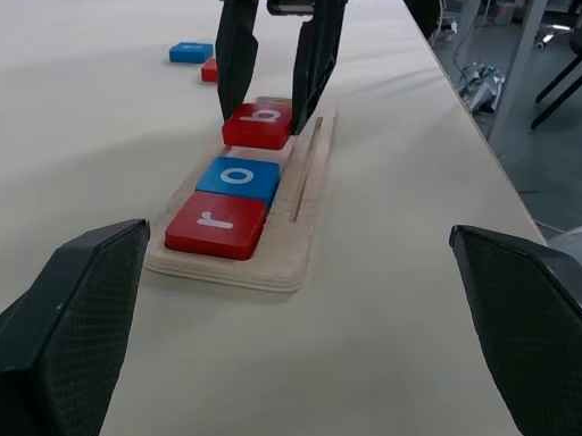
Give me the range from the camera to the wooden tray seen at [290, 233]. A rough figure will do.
Approximately 7 inches.

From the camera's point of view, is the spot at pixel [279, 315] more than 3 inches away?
Yep.

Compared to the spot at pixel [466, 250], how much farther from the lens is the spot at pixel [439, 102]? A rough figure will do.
Approximately 9 inches.

